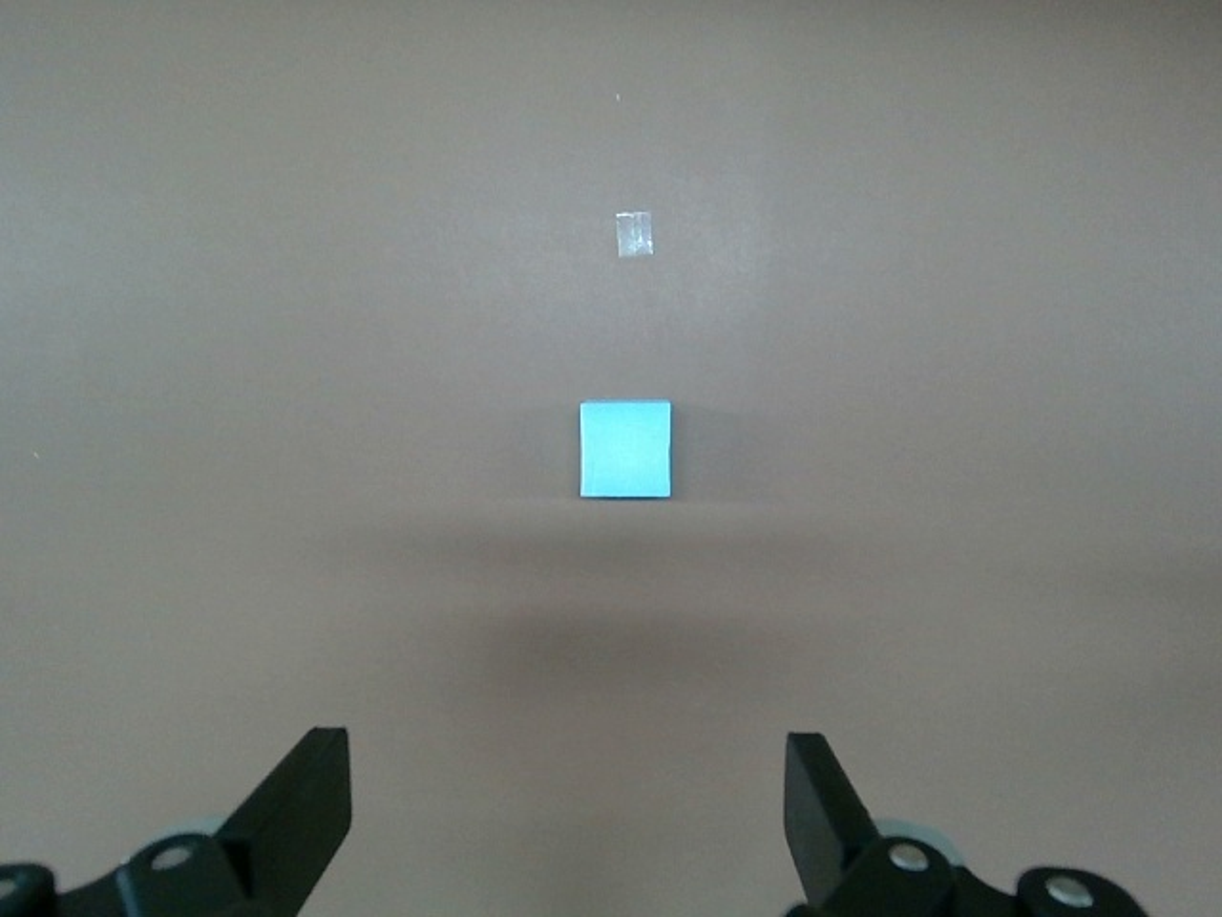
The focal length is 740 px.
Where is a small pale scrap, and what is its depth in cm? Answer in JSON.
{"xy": [634, 228], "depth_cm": 52.4}
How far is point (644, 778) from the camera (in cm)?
58.0
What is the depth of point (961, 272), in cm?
52.2
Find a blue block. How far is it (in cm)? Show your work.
Position in the image: (625, 434)
Edge pixels: (626, 402), (626, 497)
Size in pixels = 497 - 402 = 95 px
Actual size ≈ 6.4 cm
Distance = focal length × actual size / size in pixels = 740 × 6.4 / 95 = 49.9 cm
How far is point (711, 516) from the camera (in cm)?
55.2
